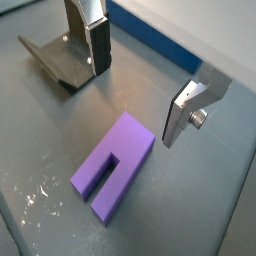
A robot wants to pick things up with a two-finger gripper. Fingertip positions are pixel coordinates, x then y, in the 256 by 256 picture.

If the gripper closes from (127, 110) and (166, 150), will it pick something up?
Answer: No

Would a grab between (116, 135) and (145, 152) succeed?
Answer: No

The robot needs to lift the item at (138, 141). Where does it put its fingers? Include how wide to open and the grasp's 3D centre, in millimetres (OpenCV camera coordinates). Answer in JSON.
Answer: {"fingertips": [[95, 143], [140, 188]], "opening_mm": 75, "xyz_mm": [-11, 35, 200]}

